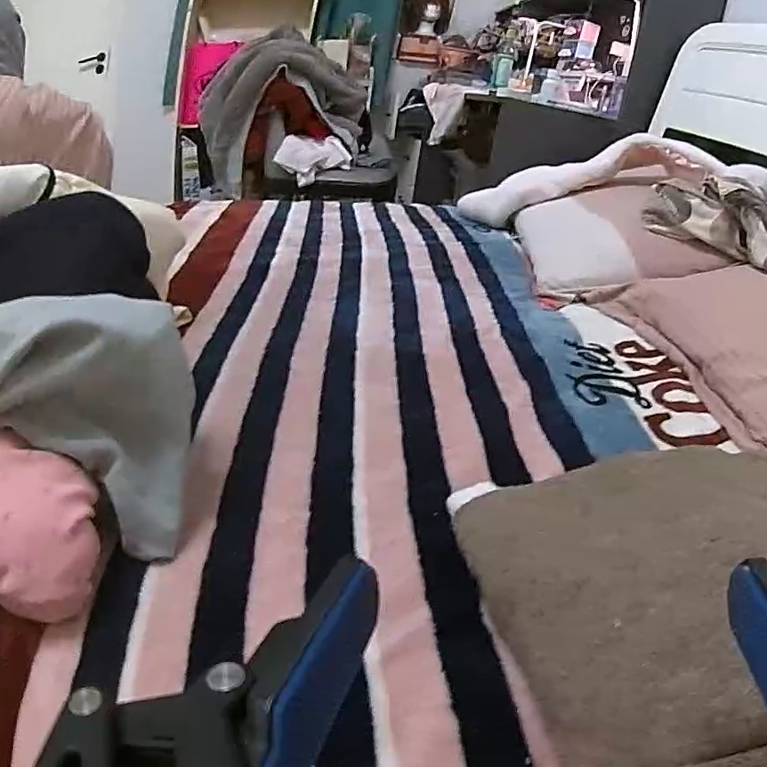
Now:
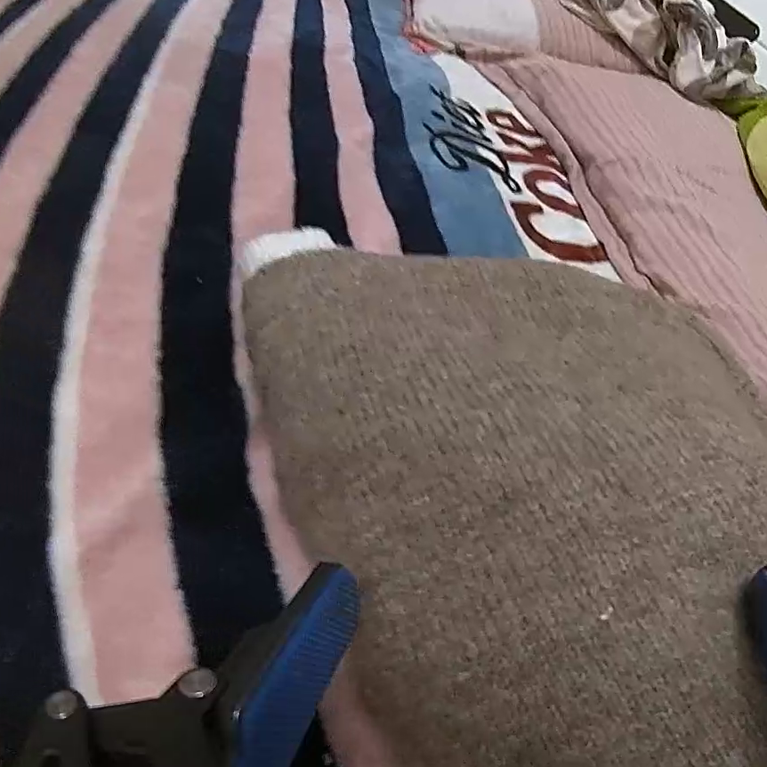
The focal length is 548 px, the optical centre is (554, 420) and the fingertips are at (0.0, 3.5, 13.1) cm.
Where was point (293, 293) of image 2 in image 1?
[478, 516]
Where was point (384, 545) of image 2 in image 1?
[545, 640]
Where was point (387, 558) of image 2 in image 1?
[546, 646]
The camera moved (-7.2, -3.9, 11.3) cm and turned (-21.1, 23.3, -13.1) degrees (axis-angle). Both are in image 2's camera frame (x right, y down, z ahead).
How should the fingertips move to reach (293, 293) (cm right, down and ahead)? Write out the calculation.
Match in image 1: (478, 516)
Lens distortion: too large to triangulate
Estimated depth ≈ 16.2 cm
Right of the camera ≈ -8.6 cm
Down from the camera ≈ -4.2 cm
From the fingertips = (right, down, depth) − fingertips = (-8.6, -4.2, 16.2) − (0.0, 3.5, 13.1) = (-8.6, -7.7, 3.1) cm
Between the fingers? no
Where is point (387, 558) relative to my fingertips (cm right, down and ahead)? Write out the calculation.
Match in image 1: (546, 646)
Lens distortion: too large to triangulate
Estimated depth ≈ 11.8 cm
Right of the camera ≈ -3.8 cm
Down from the camera ≈ 3.2 cm
From the fingertips = (right, down, depth) − fingertips = (-3.8, 3.2, 11.8) − (0.0, 3.5, 13.1) = (-3.8, -0.3, -1.3) cm
Between the fingers? maybe
